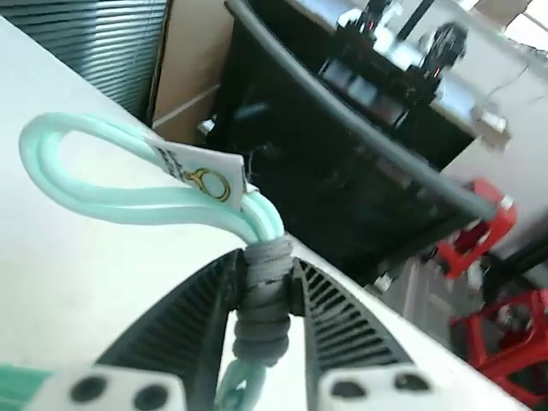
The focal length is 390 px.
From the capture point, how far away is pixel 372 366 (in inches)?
3.23

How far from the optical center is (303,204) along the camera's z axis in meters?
0.756

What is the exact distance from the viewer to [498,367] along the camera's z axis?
60.85 inches

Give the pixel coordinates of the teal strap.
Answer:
(130, 196)

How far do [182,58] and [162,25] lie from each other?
16.2cm

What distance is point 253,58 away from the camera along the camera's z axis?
585mm

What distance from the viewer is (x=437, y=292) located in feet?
6.383

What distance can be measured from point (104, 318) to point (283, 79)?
1.316ft

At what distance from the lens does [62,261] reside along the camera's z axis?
1.284ft

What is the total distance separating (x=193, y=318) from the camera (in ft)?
0.325

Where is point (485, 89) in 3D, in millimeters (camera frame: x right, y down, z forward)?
(993, -572, 1906)

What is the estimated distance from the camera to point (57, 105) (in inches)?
20.59

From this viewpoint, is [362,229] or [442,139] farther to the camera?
[442,139]

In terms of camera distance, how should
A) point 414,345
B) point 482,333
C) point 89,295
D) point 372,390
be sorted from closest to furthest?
point 372,390 → point 89,295 → point 414,345 → point 482,333

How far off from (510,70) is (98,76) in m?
1.776

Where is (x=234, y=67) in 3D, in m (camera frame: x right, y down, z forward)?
(-0.080, -0.225, 0.626)

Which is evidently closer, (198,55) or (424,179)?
(424,179)

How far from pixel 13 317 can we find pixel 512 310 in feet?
6.819
